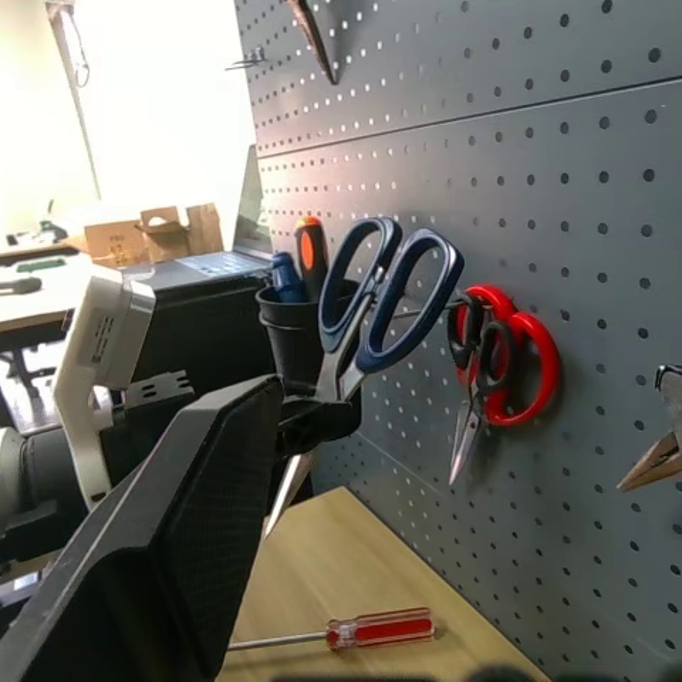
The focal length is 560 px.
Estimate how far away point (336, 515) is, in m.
0.622
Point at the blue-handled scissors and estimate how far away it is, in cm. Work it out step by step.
Pixel: (330, 387)
Opposite edges: (330, 401), (416, 230)
Apparent span = sqrt((416 - 330)^2 + (401 - 230)^2) = 191 px
Actual span: about 9.6 cm
Distance from the camera = focal length * actual span / apparent span = 560 * 9.6 / 191 = 28.1 cm
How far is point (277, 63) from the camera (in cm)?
54.3
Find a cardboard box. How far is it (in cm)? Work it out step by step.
Pixel: (157, 237)
Opposite edges: (81, 248), (219, 223)
Apparent span = sqrt((219 - 81)^2 + (248 - 223)^2) = 140 px
Actual span: about 37.6 cm
Distance from the camera = focal length * actual span / apparent span = 560 * 37.6 / 140 = 150.4 cm
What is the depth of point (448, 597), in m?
0.486
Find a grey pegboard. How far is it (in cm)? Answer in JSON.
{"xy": [637, 259], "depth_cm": 25.4}
